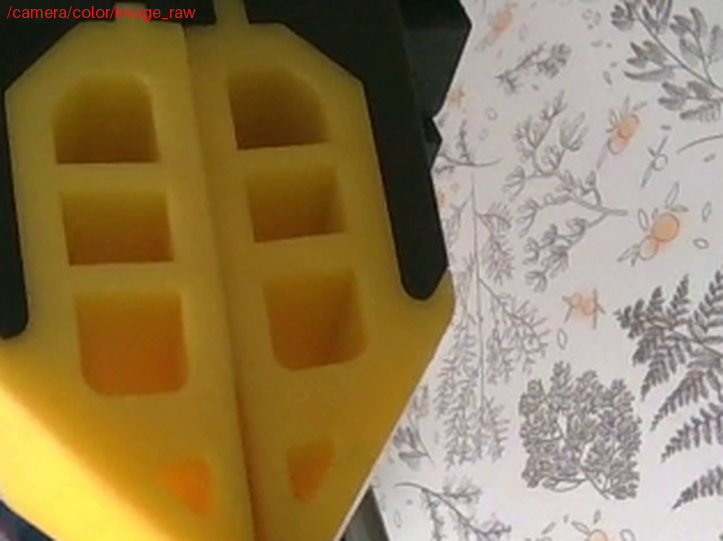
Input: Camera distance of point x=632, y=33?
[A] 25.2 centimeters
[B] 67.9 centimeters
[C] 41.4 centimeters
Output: C
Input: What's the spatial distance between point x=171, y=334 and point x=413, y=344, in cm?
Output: 2.5 centimeters
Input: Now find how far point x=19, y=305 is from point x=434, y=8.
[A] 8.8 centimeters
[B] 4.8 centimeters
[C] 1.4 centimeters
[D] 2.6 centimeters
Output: A
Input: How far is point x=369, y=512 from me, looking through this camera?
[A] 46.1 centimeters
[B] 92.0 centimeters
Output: A
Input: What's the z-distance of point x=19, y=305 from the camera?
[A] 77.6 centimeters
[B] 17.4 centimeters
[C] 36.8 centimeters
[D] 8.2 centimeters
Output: D
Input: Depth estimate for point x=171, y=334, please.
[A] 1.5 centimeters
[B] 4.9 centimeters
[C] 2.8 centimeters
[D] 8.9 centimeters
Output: D
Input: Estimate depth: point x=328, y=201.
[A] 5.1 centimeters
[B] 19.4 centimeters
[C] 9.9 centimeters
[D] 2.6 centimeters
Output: C
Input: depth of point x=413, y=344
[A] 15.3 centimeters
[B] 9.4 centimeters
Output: B
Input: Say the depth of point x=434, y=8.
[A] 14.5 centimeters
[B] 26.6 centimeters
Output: A
